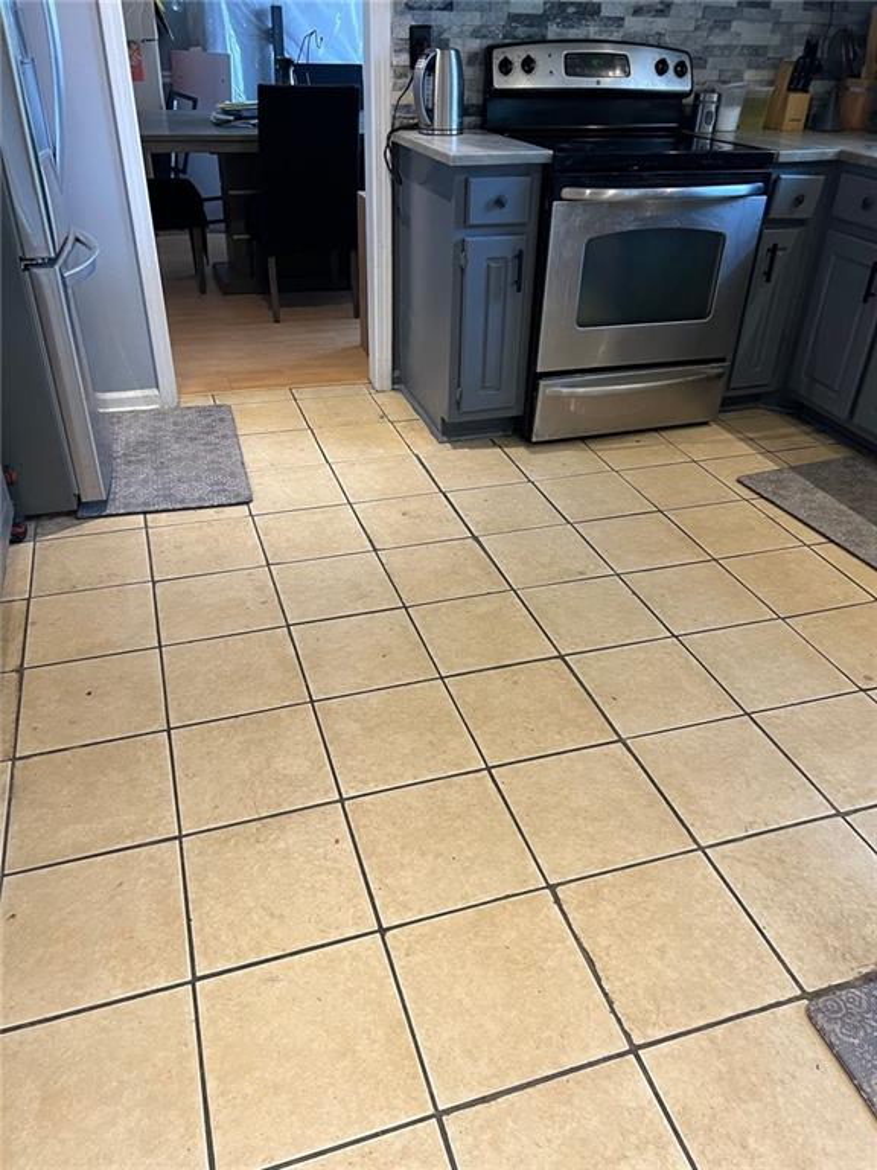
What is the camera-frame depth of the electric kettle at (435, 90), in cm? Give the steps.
Opposite edges: (439, 47), (439, 134)
True span across the line of sight ~ 26.6 cm
Apparent span = 134 - 47 = 87 px
Focal length ~ 870 px
Depth = focal length * true span / apparent span = 870 * 26.6 / 87 = 266.0 cm
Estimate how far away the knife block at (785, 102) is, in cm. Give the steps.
Opposite edges: (793, 64), (779, 132)
True span across the line of sight ~ 24.7 cm
Apparent span = sqrt((793 - 779)**2 + (132 - 64)**2) = 69 px
Depth = focal length * true span / apparent span = 870 * 24.7 / 69 = 311.4 cm
